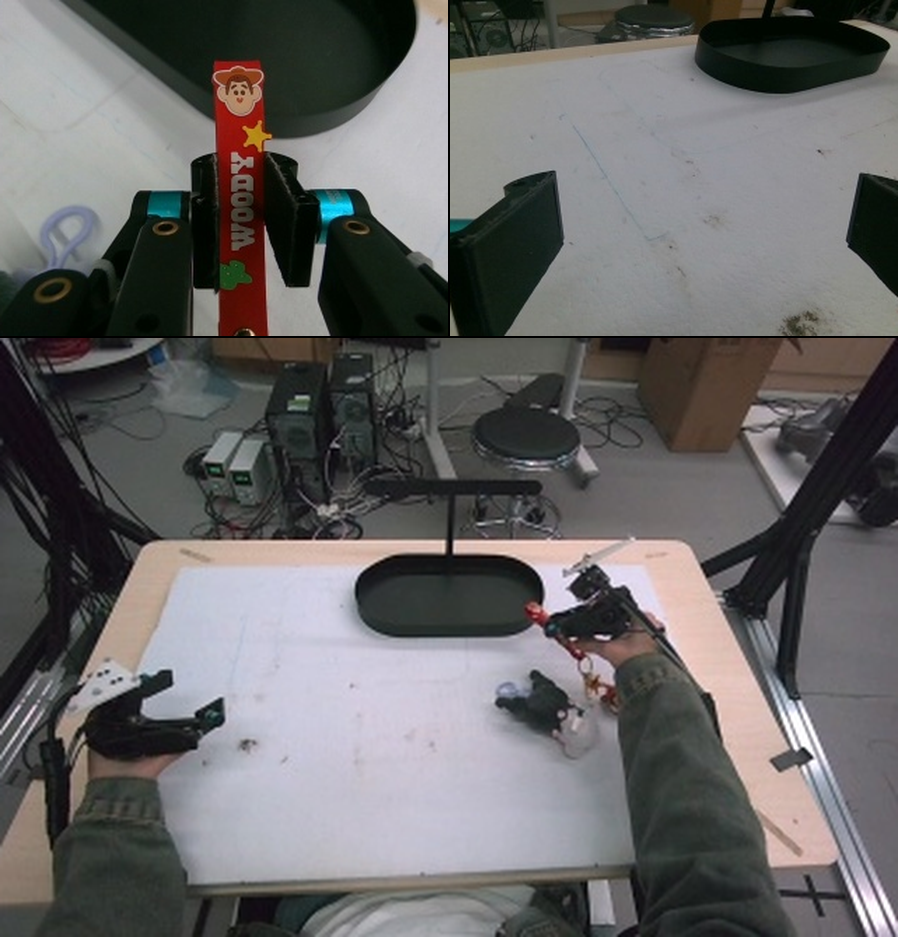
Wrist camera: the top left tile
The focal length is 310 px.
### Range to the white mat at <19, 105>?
0.192 m

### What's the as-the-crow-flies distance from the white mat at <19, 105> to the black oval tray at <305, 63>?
0.190 m

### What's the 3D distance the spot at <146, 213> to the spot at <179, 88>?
0.122 m

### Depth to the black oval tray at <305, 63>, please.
0.202 m

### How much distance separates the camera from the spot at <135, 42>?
0.180 m

